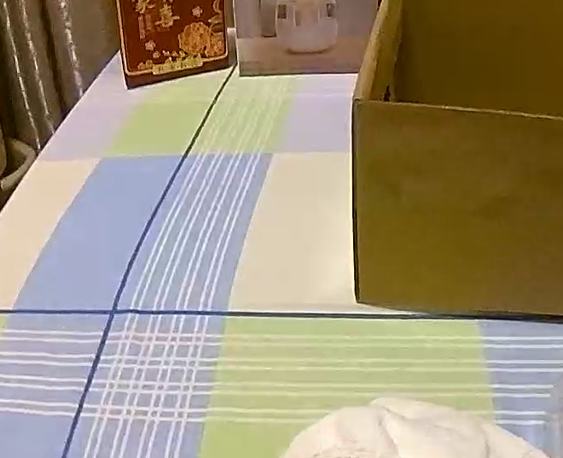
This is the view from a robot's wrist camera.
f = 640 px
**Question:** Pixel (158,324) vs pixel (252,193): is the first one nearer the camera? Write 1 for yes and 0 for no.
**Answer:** 1

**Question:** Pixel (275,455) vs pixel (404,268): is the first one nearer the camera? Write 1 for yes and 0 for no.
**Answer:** 1

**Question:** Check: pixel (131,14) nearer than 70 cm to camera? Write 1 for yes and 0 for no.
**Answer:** 1

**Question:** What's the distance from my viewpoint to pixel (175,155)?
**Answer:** 49.7 cm

